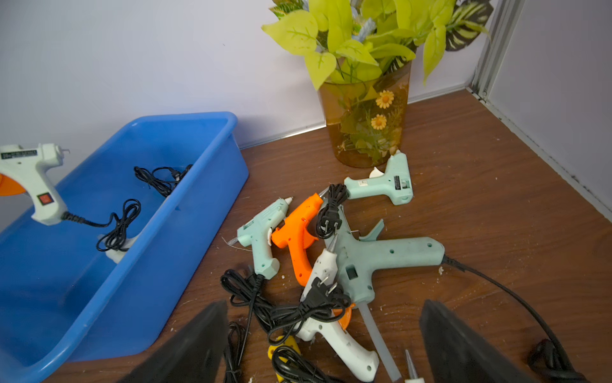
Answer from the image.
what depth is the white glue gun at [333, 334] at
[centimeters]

~24.7 centimeters.

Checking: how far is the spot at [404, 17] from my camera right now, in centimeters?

~23.0 centimeters.

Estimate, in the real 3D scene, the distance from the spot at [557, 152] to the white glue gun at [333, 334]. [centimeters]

~47.1 centimeters.

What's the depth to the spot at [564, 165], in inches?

~14.1 inches.

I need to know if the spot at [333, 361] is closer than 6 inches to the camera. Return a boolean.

False

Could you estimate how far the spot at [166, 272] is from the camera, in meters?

~0.313 meters.

